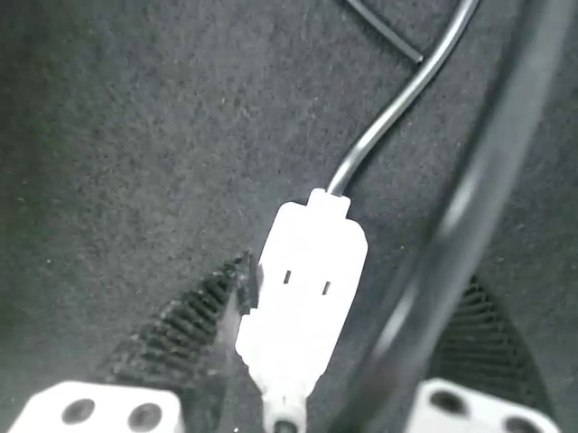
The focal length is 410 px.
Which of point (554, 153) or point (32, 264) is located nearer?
point (554, 153)

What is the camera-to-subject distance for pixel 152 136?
0.422 ft

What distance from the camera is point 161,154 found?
130 mm

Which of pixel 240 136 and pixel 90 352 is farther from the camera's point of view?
pixel 90 352

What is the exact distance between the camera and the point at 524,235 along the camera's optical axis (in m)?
0.13

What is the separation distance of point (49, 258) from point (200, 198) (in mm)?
59

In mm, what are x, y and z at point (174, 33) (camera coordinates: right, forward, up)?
(-31, 119, 51)

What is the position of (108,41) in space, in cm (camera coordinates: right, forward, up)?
(-5.1, 12.1, 5.0)

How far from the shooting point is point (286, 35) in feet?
0.39

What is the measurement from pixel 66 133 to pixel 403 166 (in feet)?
0.35

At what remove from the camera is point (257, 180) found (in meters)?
0.13

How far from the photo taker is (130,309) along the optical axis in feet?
0.49

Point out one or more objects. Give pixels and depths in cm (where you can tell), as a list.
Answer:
- thick blurred black cable (461, 199)
- white outlet socket (307, 289): 12.1 cm

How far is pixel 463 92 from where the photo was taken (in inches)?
4.71

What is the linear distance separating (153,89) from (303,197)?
0.06 metres

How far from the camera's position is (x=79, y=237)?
5.53 inches

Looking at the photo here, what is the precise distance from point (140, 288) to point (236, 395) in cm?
5.5
